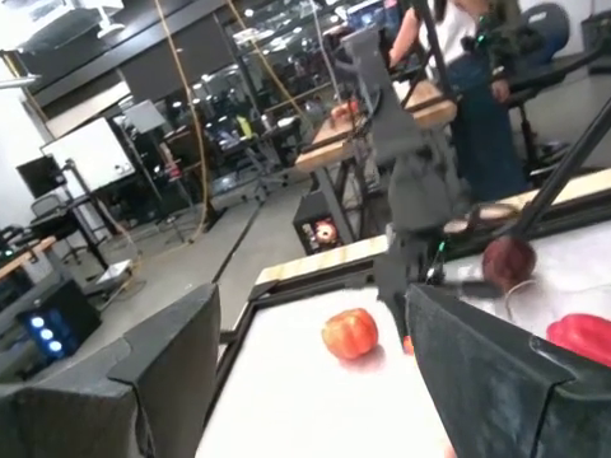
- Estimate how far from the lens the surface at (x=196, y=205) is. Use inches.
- approx. 187.7 in
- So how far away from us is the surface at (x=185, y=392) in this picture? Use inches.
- approx. 2.9 in
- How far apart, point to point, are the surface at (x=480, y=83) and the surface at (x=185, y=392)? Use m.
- approx. 2.111 m
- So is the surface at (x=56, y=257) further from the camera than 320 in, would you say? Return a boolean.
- false
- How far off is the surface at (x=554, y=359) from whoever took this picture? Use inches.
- approx. 2.7 in
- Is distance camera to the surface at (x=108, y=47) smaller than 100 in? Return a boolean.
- false
